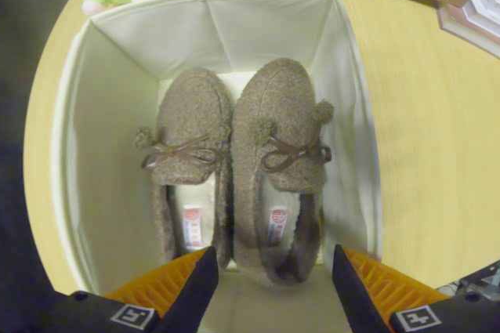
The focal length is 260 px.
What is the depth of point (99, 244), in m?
0.15
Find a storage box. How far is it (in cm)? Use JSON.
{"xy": [222, 30], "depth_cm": 19.1}
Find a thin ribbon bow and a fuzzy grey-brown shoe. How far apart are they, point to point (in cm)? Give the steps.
Thin ribbon bow: at (191, 153), depth ≈ 19.7 cm
Fuzzy grey-brown shoe: at (278, 116), depth ≈ 18.9 cm
Offset across the image ≈ 7.7 cm
Depth offset = 19.7 − 18.9 = 0.8 cm
Straight-line distance = √(offset across the image² + depth offset²) = √(7.7² + 0.8²) = 7.7 cm
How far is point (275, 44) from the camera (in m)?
0.22
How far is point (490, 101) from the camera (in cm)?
32.7
